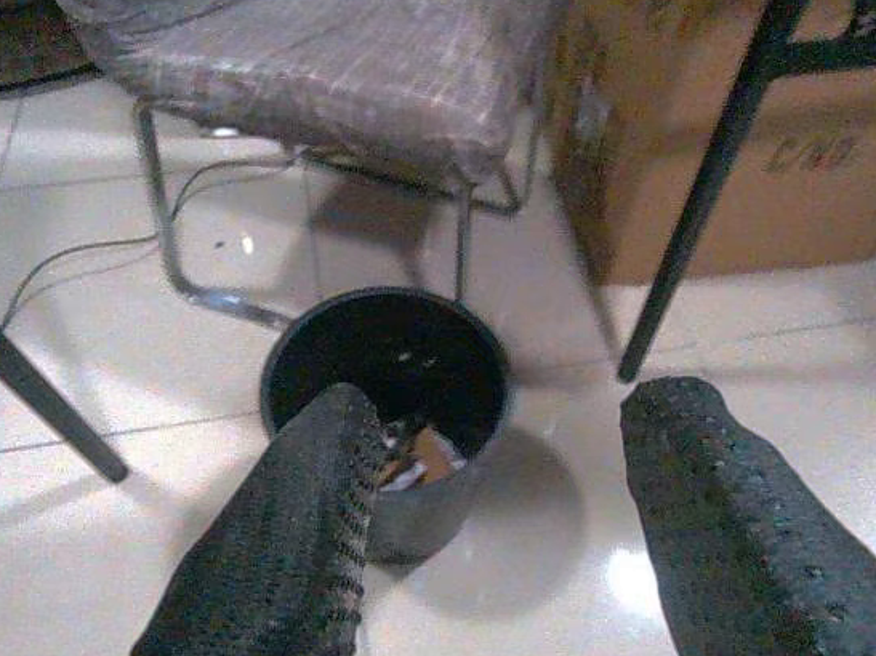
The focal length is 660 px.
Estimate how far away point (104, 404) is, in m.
0.889
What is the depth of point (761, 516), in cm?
6.6
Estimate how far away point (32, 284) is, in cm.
99.6
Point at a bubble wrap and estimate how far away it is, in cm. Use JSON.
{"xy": [405, 71], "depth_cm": 62.5}
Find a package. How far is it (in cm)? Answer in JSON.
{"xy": [844, 151], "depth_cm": 85.0}
